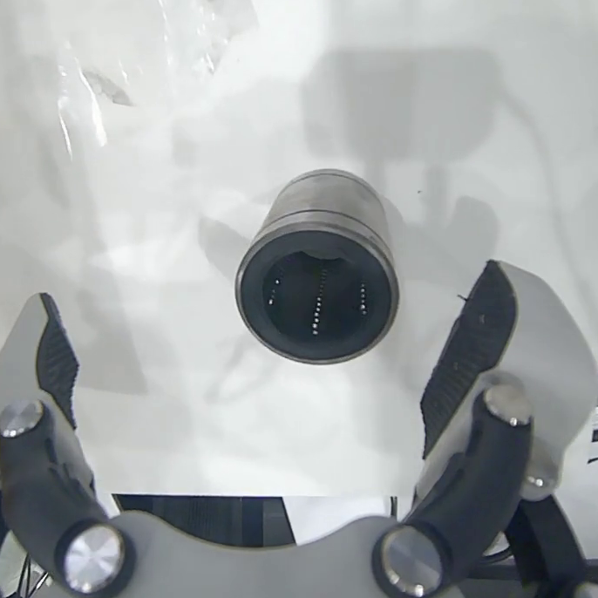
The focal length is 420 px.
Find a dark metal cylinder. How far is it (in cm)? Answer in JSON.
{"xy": [302, 312], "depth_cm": 14.6}
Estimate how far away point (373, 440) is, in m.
0.24
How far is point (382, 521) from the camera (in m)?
0.06
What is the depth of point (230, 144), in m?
0.18
